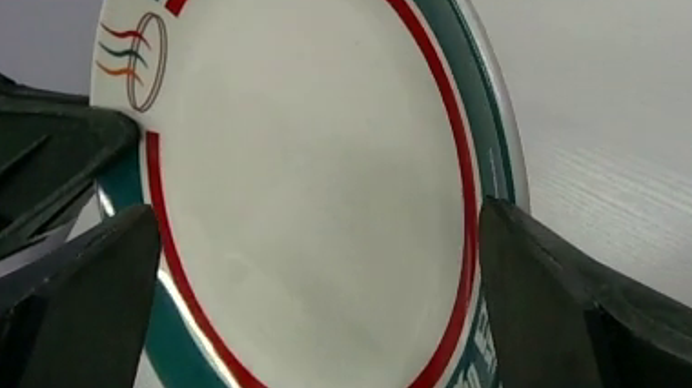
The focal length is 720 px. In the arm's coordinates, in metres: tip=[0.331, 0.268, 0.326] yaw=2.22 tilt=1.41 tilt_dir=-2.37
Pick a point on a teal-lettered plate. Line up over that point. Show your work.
Teal-lettered plate: pixel (294, 46)
Spot straight below the gripper: (442, 272)
Error right in the picture ≈ -0.034 m
Error up in the picture ≈ 0.072 m
Picture right, in the arm's axes = (cos(yaw), sin(yaw)) = (cos(2.22), sin(2.22)) = (-0.605, 0.797)
Picture up, in the arm's axes = (-sin(yaw), cos(yaw)) = (-0.797, -0.605)
Move = error right × picture right + error up × picture up = -0.034 × (-0.605, 0.797) + 0.072 × (-0.797, -0.605) = (-0.037, -0.071) m
New position = tip + move = (0.331, 0.268) + (-0.037, -0.071) = (0.294, 0.197) m
Length of the move = √((-0.037)² + (-0.071)²) = 0.080 m
Lined up before moving (within 0.02 m)? 0.080 ≥ 0.02, so no
